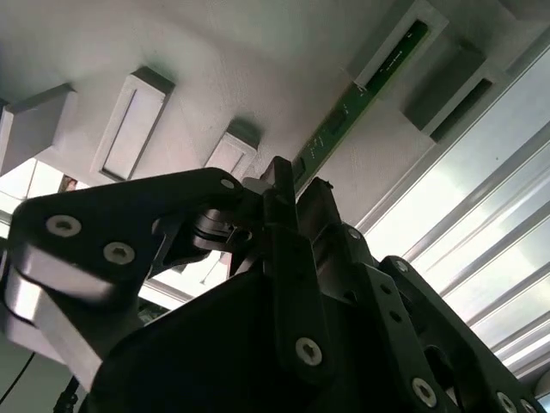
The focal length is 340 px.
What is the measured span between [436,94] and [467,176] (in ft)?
0.209

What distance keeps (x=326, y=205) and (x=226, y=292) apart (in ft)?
0.235

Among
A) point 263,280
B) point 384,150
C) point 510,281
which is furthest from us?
point 510,281

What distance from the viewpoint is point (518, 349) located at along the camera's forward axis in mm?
261

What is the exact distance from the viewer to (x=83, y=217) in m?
0.076

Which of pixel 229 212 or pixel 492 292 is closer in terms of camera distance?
pixel 229 212

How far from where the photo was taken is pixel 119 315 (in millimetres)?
70

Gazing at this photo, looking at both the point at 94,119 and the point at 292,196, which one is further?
the point at 94,119

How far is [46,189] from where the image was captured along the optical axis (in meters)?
0.198

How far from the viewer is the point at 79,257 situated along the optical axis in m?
0.066

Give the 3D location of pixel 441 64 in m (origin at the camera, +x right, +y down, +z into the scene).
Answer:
(0.074, -0.061, 0.148)

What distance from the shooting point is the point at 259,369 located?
0.215 feet

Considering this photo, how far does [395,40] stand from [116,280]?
12.2 cm

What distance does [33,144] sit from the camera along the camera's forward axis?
153 mm

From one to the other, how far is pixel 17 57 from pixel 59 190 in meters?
0.075

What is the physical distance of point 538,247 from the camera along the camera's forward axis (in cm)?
20.9

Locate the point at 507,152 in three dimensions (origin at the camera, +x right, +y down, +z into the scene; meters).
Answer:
(0.123, -0.027, 0.177)

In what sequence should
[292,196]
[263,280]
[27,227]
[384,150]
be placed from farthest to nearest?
[384,150] > [292,196] > [263,280] > [27,227]

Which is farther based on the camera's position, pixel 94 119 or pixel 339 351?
pixel 94 119

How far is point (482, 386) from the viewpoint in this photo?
0.081m

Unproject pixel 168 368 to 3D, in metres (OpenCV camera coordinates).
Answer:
(-0.018, 0.029, 0.059)

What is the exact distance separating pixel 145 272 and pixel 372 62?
11.1 cm

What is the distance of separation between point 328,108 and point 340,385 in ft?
0.406
